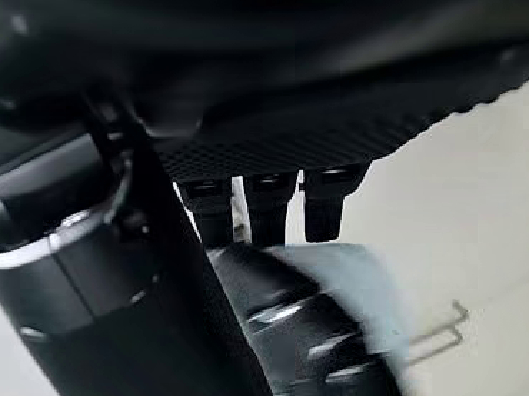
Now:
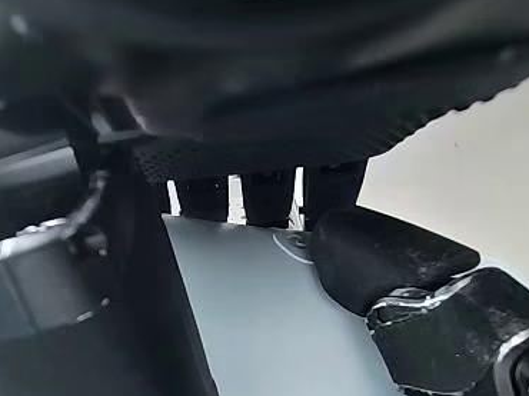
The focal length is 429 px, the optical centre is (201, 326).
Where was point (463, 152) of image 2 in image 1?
[411, 155]
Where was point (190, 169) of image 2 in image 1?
on the gripper
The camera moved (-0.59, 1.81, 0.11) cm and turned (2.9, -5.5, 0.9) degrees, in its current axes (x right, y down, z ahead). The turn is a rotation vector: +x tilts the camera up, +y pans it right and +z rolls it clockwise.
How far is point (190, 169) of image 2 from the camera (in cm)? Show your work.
Match in image 1: it moves with the camera, so can't triangulate
Estimated depth ~ 7.1 cm
